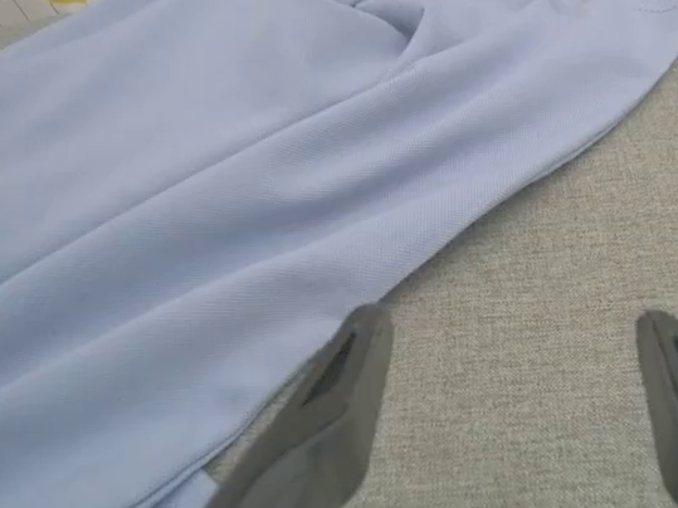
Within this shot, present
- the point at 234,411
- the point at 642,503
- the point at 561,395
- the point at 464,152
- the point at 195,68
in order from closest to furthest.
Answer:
the point at 642,503 → the point at 561,395 → the point at 234,411 → the point at 464,152 → the point at 195,68

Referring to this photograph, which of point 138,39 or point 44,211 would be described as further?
point 138,39

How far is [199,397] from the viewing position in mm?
189

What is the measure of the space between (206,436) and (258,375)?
2.1cm

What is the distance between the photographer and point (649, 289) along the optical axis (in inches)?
6.70

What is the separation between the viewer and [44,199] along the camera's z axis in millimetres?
238

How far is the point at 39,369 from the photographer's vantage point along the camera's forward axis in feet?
0.63

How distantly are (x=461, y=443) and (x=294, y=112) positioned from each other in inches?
5.41

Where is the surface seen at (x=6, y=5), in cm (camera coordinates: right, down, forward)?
(-47.0, -36.0, 102.2)

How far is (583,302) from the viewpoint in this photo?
17.4cm

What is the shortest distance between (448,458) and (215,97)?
0.539ft

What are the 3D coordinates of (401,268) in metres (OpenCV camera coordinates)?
(0.020, 0.005, 0.196)

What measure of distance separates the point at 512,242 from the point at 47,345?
0.471ft

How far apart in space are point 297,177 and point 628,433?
131 mm

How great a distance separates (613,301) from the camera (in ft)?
0.56

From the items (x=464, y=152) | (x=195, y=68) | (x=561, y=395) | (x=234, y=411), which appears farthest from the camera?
(x=195, y=68)

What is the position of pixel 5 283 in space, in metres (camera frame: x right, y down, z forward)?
(-0.097, 0.009, 0.210)

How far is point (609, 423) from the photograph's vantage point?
148 millimetres

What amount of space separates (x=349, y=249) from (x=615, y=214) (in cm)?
8.8

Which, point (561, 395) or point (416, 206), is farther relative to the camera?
point (416, 206)

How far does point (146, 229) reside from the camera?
209 millimetres

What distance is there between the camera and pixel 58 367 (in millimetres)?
190

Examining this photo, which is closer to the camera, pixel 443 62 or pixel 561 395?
pixel 561 395
